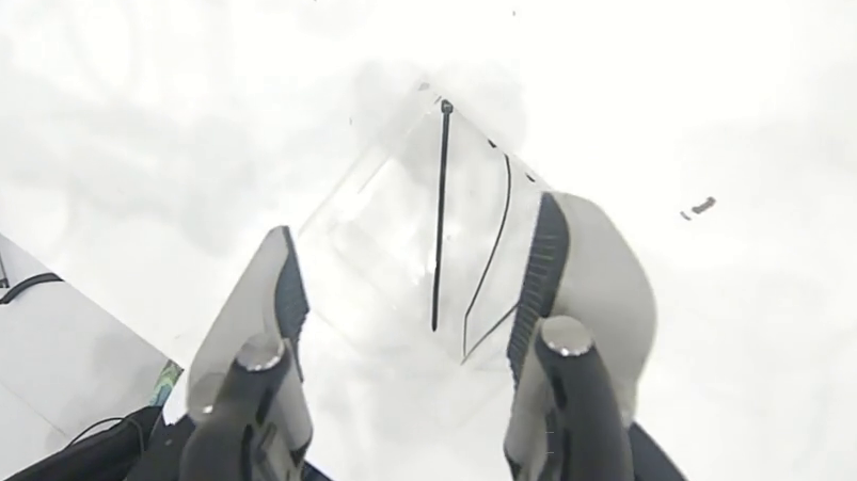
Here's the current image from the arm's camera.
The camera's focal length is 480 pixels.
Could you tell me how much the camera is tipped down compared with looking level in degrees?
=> 72 deg
